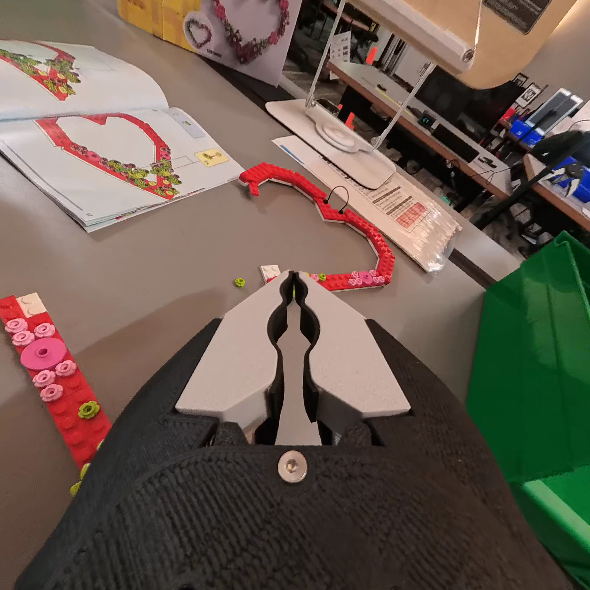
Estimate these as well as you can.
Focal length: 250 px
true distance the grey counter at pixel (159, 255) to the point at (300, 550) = 7.5 inches.
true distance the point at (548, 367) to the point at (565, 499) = 5.3 inches.
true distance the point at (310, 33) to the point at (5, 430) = 230.5 inches.
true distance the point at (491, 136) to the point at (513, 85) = 25.0 inches.
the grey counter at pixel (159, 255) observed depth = 7.3 inches.
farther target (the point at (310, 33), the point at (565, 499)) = The point at (310, 33).
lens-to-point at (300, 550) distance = 1.6 inches.
